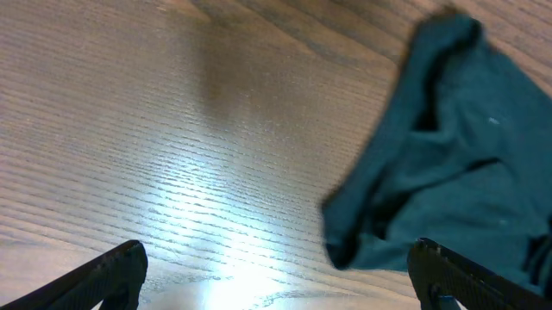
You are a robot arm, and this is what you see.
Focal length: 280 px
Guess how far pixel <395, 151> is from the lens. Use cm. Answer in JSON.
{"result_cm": 22.0}
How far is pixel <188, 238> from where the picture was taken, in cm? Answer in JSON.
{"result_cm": 21.5}
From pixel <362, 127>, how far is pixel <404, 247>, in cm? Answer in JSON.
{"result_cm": 11.3}
